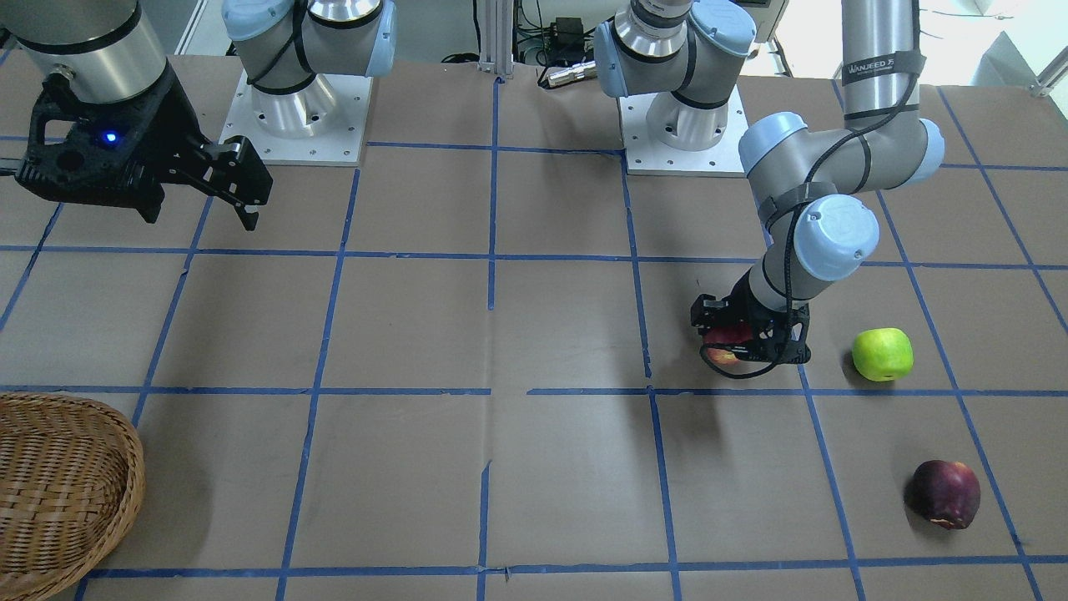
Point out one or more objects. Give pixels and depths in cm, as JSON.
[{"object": "green apple", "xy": [878, 354], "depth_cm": 84.1}, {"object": "black power adapter", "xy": [567, 34], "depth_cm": 222.9}, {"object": "silver cylindrical connector", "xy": [582, 72], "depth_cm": 117.3}, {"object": "woven wicker basket", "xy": [73, 470], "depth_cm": 75.3}, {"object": "aluminium frame post", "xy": [496, 16], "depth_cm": 108.7}, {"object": "dark red apple", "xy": [946, 493], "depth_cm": 74.7}]
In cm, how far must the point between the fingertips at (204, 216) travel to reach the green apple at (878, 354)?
87.6
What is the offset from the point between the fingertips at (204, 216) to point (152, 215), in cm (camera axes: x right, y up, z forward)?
-4.4, -0.1, -0.9
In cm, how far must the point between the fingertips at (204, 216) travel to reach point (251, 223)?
5.1
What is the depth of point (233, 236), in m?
0.967
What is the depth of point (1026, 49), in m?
2.364
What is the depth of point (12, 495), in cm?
73.3
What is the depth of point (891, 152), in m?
0.631
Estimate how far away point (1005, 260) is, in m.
1.021
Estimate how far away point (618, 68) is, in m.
0.915
